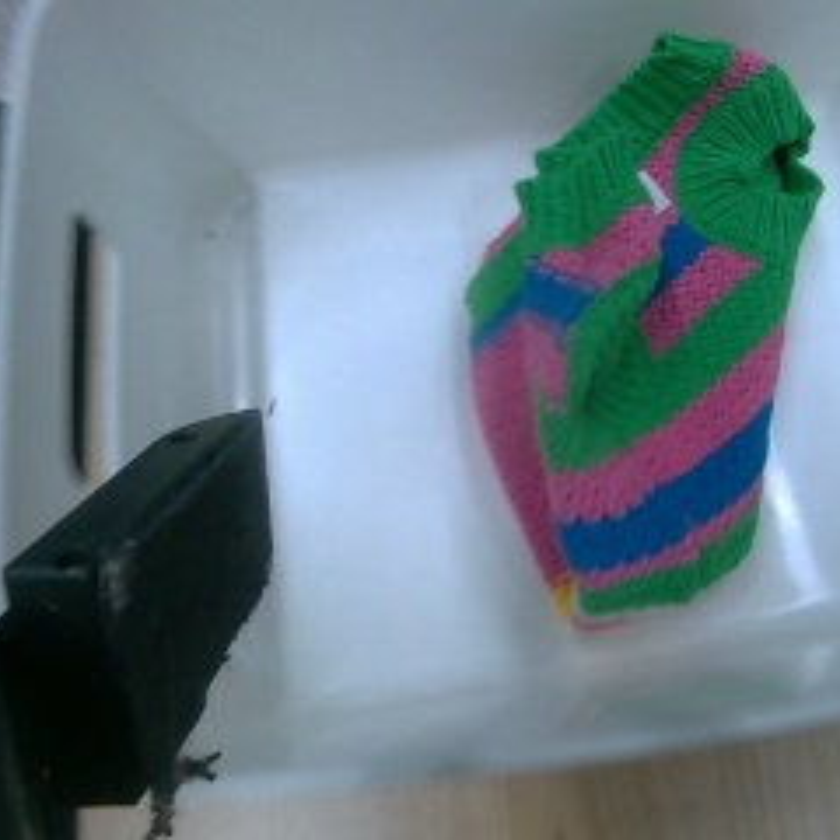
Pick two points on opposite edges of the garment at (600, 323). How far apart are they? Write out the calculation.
Physical size ≈ 9.2 cm
Edges: (466, 298), (782, 359)
Size in pixels = √((782 - 466)² + (359 - 298)²) = 322 px
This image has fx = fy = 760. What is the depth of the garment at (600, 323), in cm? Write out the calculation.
Distance from the camera = focal length · physical size / size in pixels = 760 · 9.2 / 322 = 21.7 cm
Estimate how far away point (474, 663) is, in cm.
21.4
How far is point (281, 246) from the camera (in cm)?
25.3
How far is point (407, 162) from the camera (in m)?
0.26
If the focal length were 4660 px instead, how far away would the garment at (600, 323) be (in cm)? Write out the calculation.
Distance from the camera = focal length · physical size / size in pixels = 4660 · 9.2 / 322 = 133.1 cm
